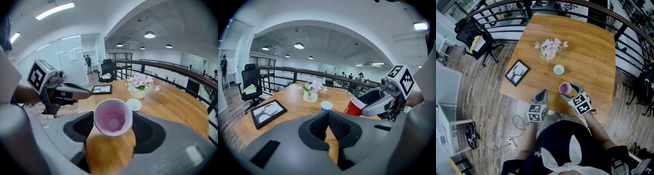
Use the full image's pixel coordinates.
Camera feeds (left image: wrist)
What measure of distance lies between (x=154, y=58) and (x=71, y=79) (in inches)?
272.16

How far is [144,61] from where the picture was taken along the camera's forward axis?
890 millimetres

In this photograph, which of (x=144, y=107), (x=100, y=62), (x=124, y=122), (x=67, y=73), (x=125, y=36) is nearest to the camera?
(x=124, y=122)

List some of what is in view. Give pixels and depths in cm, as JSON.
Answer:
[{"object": "cup", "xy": [113, 116], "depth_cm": 10.3}]

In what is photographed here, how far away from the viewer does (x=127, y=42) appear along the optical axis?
4.091 m

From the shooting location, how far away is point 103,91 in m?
0.505

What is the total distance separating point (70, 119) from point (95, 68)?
513.2cm

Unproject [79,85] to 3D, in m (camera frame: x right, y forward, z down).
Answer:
(-0.110, 0.191, -0.006)

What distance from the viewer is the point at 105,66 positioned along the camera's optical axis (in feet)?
6.858

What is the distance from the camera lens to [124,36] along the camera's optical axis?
140.67 inches

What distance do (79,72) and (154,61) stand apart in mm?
6383

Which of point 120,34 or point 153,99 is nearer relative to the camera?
point 153,99

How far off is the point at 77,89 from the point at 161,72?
6.180 meters

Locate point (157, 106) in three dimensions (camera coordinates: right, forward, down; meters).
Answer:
(0.317, 0.280, 0.132)

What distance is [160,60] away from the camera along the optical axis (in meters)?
3.577

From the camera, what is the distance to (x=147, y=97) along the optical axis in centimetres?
37.8

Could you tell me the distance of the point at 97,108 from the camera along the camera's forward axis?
99mm

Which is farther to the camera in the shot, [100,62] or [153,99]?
[100,62]
